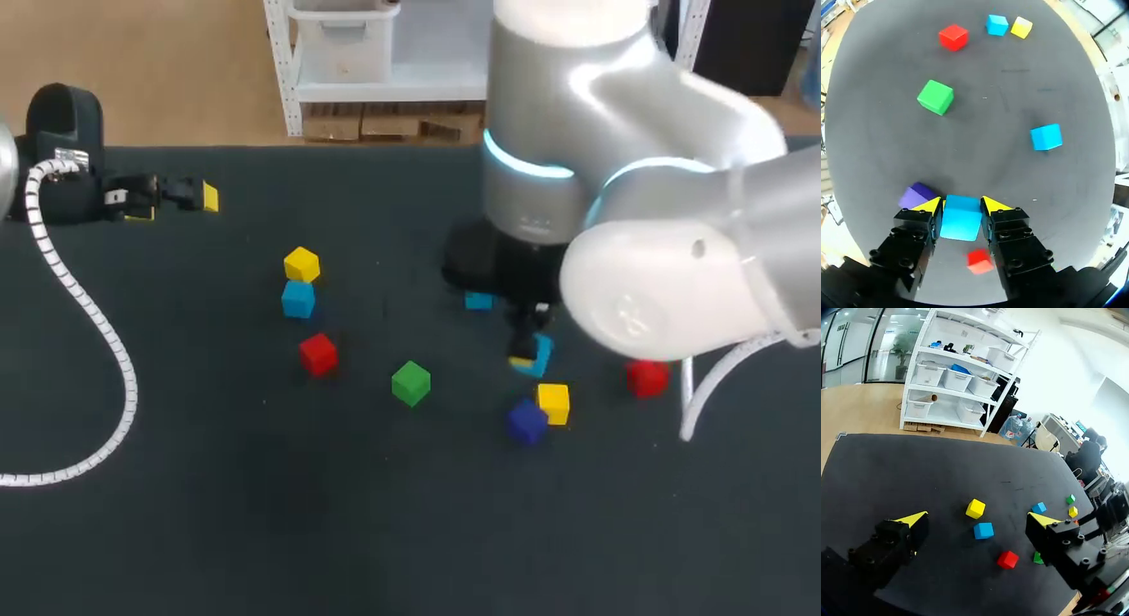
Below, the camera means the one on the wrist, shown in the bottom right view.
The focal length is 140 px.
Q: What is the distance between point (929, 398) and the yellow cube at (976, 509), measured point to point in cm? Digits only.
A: 134
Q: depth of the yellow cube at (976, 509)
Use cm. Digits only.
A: 27
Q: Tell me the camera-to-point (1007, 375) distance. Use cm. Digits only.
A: 127
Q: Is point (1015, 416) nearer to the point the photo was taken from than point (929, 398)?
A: No
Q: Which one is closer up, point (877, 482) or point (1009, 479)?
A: point (877, 482)
